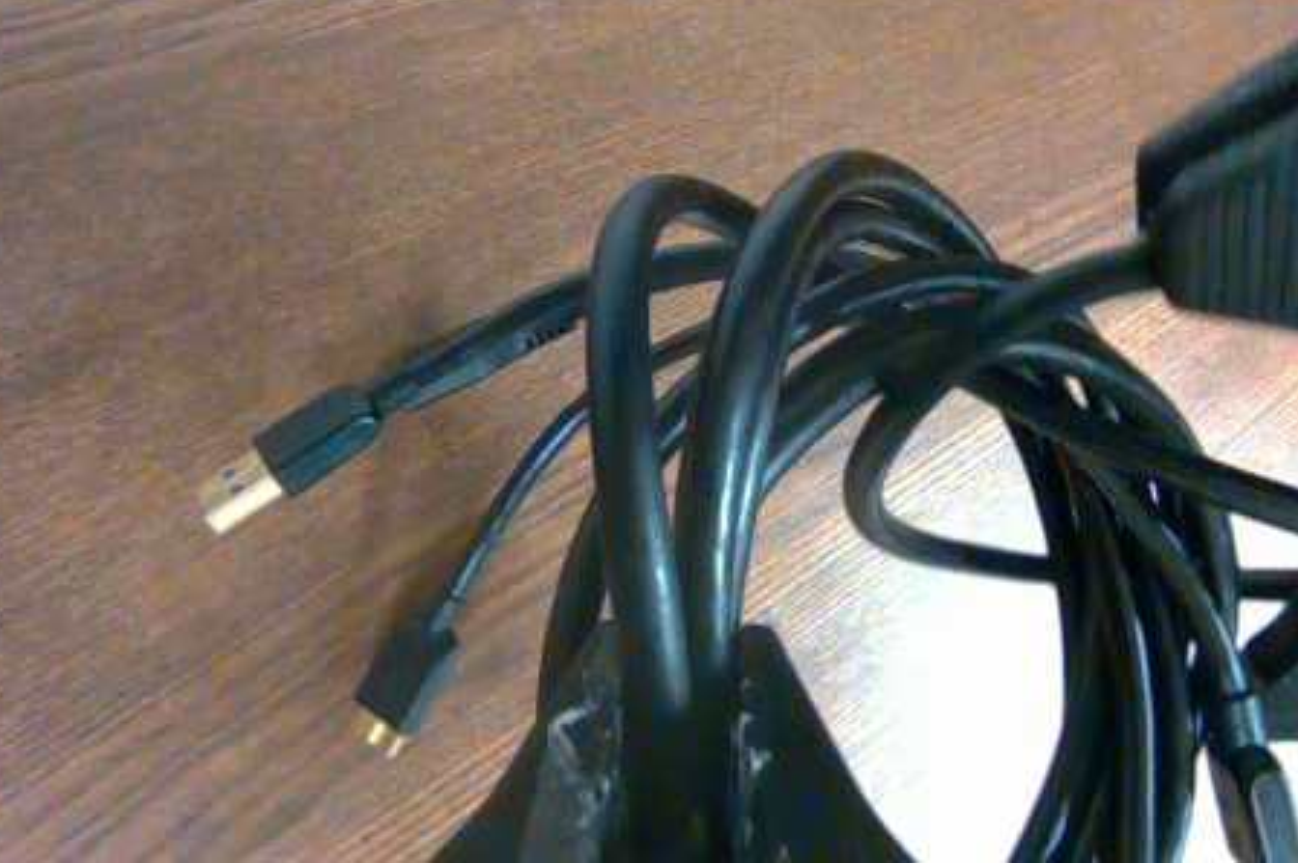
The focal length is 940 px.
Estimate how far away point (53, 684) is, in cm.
18.7
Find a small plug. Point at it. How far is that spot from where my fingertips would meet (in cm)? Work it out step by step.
Where the fingertips would meet: pixel (691, 676), depth ≈ 9.5 cm
Small plug: pixel (412, 664), depth ≈ 20.6 cm
Ahead = object depth − fingertip depth = 20.6 − 9.5 = 11.1 cm
Right of the fingertips ≈ -6.2 cm
Down from the fingertips ≈ 3.7 cm
Distance = √(ahead² + right² + down²) = √(11.1² + (-6.2)² + 3.7²) = 13.2 cm
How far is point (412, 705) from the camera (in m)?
0.203
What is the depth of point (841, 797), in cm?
6.2
